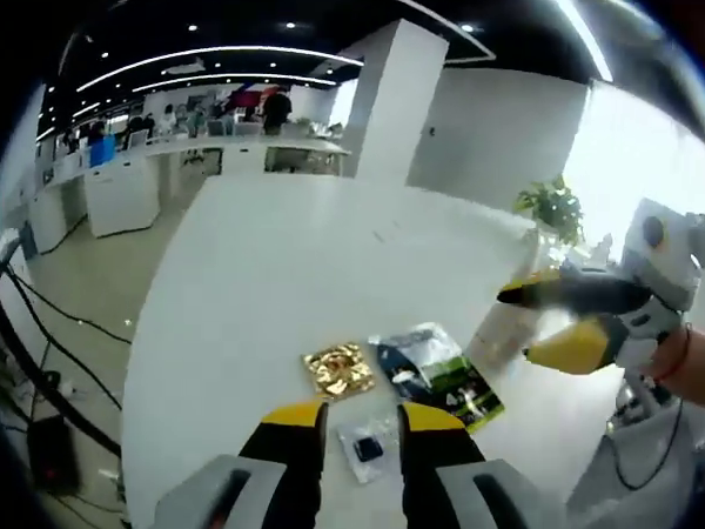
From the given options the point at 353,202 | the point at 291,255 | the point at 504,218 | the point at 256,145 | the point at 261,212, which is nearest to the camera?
the point at 291,255

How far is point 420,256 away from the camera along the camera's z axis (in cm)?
51.6

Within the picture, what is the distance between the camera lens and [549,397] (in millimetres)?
233

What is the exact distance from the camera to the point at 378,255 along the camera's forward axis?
1.572ft

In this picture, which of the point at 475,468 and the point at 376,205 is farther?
the point at 376,205

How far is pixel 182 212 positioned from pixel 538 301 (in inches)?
114.96

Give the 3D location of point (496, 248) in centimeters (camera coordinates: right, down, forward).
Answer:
(45.4, -5.9, 69.6)

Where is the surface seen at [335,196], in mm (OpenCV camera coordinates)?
(-54, -213, 764)

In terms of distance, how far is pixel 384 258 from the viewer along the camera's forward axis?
47.6 centimetres

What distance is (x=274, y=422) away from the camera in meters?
0.074

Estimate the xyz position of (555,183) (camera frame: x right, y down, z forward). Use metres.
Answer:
(0.915, -0.400, 0.817)

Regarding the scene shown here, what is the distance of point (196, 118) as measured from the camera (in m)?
3.183

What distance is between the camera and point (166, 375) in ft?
0.611

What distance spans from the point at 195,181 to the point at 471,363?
3.960 m

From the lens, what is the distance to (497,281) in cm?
50.3

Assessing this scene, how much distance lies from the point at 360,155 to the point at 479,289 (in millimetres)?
2375

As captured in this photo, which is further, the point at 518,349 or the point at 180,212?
the point at 180,212

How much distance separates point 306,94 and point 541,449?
17.454ft

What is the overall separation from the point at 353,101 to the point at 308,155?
880mm

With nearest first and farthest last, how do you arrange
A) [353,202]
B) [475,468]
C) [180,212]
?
[475,468] < [353,202] < [180,212]

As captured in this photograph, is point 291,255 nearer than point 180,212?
Yes

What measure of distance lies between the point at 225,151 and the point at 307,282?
2.025m

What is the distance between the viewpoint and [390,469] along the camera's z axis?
0.522ft
